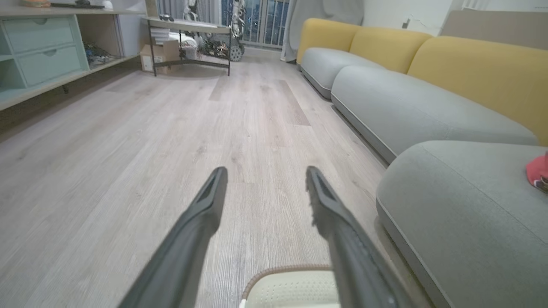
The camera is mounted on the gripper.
What is the depth value of the surface at (276, 28)? Use meters. Return JSON.
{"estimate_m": 3.52}
What depth would a depth sensor at the camera report for the surface at (368, 176)? Use meters. Return JSON.
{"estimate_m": 1.01}
From where this photo was taken, how far away is the surface at (81, 116)? Use meters. Return JSON.
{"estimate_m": 1.15}
